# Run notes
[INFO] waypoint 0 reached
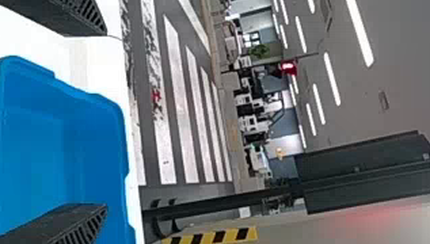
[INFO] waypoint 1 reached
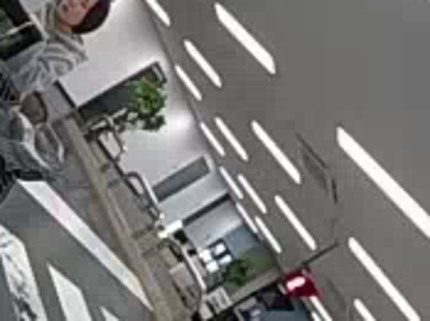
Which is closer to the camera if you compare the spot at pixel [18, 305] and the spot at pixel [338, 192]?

the spot at pixel [18, 305]

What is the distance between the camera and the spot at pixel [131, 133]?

8.48 m

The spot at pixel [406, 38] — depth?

3.27 m

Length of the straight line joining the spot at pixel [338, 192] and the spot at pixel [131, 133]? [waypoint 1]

3.61 m

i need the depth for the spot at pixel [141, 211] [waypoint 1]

8.31 m

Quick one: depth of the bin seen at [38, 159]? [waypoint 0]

0.41 m

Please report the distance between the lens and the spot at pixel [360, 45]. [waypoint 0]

4.56 m

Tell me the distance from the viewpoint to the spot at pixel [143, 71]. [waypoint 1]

8.67 m

